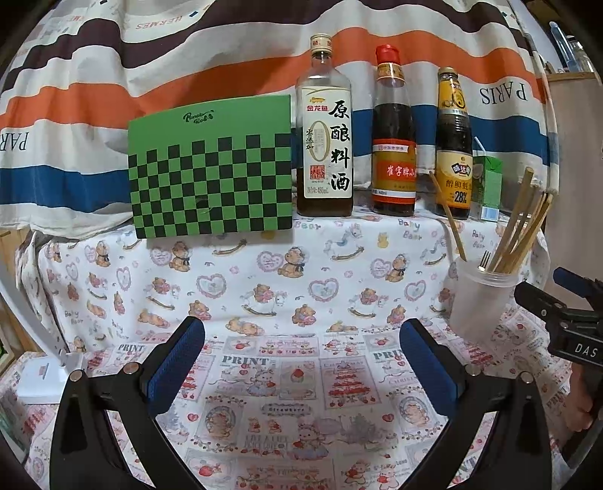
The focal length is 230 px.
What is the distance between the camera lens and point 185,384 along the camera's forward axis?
19.3 centimetres

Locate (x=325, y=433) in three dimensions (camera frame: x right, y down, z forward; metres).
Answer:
(0.021, 0.151, 0.149)

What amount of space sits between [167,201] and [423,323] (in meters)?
0.362

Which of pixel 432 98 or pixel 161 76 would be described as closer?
pixel 161 76

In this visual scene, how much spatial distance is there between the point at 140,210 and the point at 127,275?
101 millimetres

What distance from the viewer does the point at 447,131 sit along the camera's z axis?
9.94 inches

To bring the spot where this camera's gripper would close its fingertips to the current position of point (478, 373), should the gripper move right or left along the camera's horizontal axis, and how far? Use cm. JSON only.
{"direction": "right", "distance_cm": 6.4}

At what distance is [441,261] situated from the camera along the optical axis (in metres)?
0.281

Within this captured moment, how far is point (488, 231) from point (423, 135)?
18.1 centimetres

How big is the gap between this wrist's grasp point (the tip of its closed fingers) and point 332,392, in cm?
12.5

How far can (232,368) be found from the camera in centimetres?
22.6

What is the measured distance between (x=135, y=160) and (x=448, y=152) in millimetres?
395

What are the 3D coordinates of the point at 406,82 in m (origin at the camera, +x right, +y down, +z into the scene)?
(0.166, -0.264, 0.261)

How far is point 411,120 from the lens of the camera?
25.5 centimetres

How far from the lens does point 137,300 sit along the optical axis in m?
0.249

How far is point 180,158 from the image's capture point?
188 mm

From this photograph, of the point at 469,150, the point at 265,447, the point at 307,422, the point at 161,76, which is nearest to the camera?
the point at 265,447

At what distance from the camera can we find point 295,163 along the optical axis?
10.44 inches

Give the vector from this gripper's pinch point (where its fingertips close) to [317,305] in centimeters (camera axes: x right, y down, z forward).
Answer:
(2.2, 3.1, 15.1)

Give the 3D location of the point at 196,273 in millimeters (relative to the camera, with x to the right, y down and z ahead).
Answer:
(-120, 25, 250)

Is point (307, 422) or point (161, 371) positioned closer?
point (161, 371)

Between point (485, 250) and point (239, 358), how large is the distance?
1.241 feet

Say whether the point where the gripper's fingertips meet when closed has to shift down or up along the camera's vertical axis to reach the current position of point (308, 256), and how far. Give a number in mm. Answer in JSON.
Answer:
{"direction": "up", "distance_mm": 30}

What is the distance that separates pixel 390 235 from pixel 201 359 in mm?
269

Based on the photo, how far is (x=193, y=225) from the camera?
0.700ft

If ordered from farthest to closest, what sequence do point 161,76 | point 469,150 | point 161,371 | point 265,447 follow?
point 469,150, point 161,76, point 265,447, point 161,371

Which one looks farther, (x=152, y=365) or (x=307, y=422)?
(x=307, y=422)
